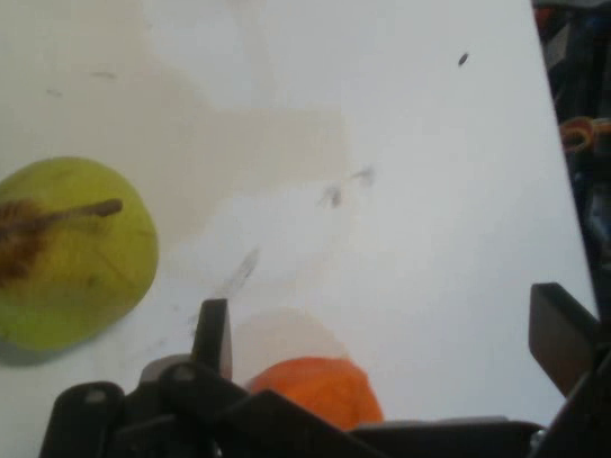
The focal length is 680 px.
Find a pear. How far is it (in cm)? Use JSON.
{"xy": [61, 254], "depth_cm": 23.6}
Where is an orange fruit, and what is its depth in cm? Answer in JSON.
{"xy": [324, 389], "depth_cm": 26.6}
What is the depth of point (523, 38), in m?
0.371
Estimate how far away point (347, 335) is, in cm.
32.2
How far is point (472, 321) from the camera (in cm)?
33.0
